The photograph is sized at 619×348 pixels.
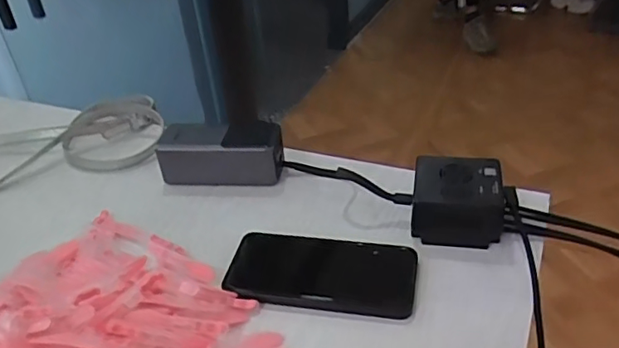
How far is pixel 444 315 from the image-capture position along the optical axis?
43.7cm

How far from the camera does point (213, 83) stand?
1621 millimetres

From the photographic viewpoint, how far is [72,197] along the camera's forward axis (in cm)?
61.7

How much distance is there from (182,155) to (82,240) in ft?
0.433

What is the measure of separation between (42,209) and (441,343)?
447mm

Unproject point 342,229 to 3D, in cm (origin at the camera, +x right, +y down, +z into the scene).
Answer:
(3.1, 5.2, 52.0)

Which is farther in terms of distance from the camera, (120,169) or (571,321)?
(571,321)

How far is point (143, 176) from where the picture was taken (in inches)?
24.45

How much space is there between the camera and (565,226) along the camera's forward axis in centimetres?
50.7

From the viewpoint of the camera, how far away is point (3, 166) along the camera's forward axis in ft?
2.331

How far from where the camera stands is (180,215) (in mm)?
585

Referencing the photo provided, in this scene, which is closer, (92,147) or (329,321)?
(329,321)

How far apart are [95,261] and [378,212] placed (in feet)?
0.866

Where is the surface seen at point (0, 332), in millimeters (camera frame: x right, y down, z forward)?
(-229, 118, 412)

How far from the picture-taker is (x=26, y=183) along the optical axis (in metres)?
0.638

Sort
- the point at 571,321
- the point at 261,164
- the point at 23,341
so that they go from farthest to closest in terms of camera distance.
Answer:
the point at 571,321 > the point at 261,164 > the point at 23,341

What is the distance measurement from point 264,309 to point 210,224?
142 millimetres

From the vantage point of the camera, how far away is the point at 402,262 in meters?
0.486

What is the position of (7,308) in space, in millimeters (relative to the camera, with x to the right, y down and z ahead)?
(-242, 108, 445)

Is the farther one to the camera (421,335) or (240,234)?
(240,234)

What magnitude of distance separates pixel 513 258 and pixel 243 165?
0.919ft

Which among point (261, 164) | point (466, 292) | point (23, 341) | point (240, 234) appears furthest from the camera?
point (261, 164)
